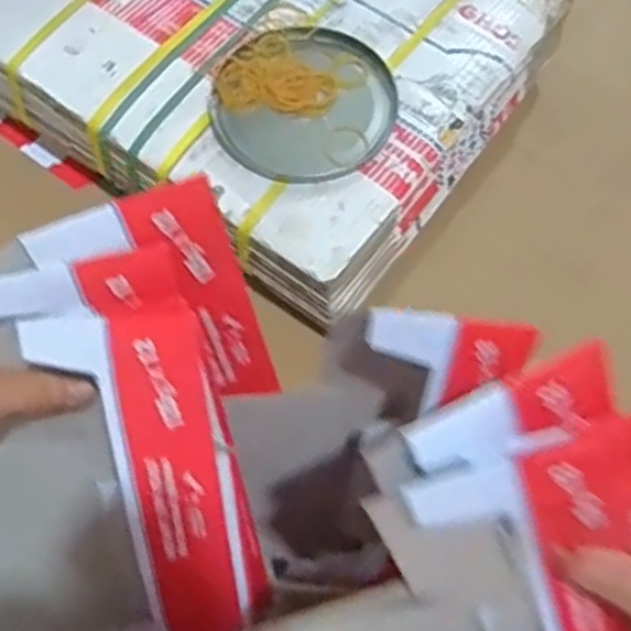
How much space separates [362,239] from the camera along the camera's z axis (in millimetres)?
676

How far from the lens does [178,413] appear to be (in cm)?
40.7

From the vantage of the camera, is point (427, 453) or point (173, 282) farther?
point (173, 282)

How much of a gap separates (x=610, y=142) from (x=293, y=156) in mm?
403

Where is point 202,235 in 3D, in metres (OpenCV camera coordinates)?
(-0.057, -0.040, 0.392)

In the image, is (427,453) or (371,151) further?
(371,151)

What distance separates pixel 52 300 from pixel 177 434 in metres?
0.096

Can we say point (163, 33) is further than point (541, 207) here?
No

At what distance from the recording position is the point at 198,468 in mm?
429

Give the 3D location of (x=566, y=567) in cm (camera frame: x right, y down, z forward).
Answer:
(11.9, 11.9, 37.6)

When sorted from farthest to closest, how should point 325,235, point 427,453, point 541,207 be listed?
point 541,207 > point 325,235 > point 427,453

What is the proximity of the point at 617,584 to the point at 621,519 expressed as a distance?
0.037 metres

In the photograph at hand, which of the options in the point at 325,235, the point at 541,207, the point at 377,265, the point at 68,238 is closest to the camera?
the point at 68,238

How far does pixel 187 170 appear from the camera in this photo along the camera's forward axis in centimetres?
70.4

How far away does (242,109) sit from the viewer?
71.4cm

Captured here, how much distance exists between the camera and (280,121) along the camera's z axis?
706 mm

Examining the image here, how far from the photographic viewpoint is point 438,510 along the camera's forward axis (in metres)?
0.328

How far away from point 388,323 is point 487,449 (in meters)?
0.108

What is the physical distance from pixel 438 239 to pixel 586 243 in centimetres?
17.0

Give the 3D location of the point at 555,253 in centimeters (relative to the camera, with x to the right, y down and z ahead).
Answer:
(26.0, -6.7, 85.0)

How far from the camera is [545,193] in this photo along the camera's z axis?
2.839 ft

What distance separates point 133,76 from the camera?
73.4 centimetres

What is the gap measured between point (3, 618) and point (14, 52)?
508 millimetres
